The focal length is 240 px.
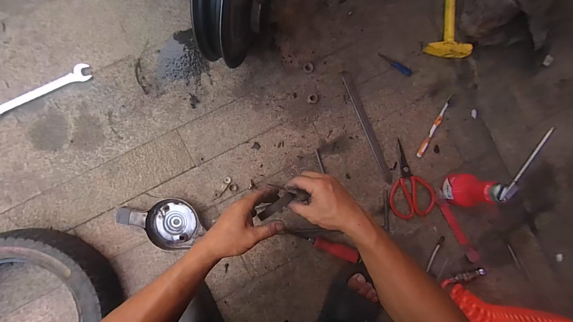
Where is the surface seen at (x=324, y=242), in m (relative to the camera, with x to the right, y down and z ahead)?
(0.088, 0.188, 0.560)

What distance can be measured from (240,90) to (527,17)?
0.63 metres

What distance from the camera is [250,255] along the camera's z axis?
0.57m

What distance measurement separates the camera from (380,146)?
1.943ft

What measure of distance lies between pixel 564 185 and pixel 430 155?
355 mm

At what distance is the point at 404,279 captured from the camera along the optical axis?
0.33m

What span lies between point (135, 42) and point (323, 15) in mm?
450

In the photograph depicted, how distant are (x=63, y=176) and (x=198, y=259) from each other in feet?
1.46

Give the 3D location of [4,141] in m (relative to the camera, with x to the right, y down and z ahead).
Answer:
(-0.620, -0.043, 0.535)

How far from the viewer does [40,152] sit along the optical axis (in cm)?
54.1

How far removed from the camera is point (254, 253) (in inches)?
22.33

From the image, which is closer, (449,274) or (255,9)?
(255,9)

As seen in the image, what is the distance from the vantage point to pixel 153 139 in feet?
1.84

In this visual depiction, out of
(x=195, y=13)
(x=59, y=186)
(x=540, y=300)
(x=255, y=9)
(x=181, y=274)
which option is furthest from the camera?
(x=540, y=300)

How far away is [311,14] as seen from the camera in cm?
59.3

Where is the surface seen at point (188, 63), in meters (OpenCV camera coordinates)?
(-0.228, -0.228, 0.567)

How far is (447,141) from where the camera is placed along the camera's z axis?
593 millimetres

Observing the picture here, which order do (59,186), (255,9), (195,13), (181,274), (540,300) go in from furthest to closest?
(540,300) → (59,186) → (255,9) → (195,13) → (181,274)

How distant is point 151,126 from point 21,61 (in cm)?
31.7

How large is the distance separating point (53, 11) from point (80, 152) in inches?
13.03

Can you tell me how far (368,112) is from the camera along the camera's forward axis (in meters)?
0.59

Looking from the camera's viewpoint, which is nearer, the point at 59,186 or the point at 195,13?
the point at 195,13

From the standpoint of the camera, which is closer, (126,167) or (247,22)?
(247,22)
